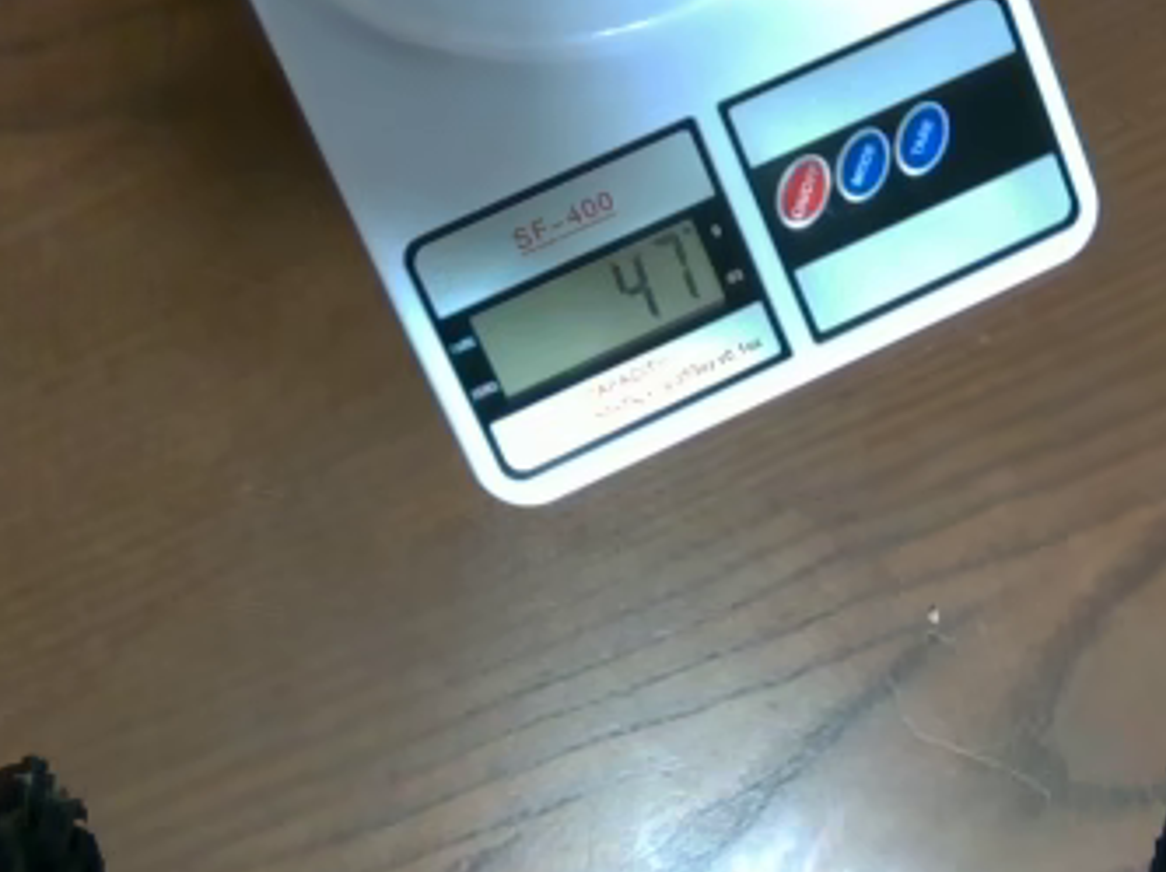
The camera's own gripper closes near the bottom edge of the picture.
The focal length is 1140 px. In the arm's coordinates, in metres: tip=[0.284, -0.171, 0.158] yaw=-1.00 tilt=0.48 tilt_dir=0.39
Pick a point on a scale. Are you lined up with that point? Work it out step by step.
Scale: pixel (695, 131)
Going straight down, the gripper lands at: (558, 611)
Offset right in the picture ≈ 0.027 m
Offset up in the picture ≈ 0.104 m
Picture right, in the arm's axes = (cos(yaw), sin(yaw)) = (cos(-1.00), sin(-1.00)) = (0.540, -0.841)
Picture up, in the arm's axes = (-sin(yaw), cos(yaw)) = (0.841, 0.540)
Move = offset right × picture right + offset up × picture up = 0.027 × (0.540, -0.841) + 0.104 × (0.841, 0.540) = (0.102, 0.033) m
Goal = tip + move = (0.284, -0.171) + (0.102, 0.033) = (0.386, -0.138) m
Length of the move = √(0.102² + 0.033²) = 0.107 m
Lined up (within 0.02 m)? 0.107 ≥ 0.02, so no
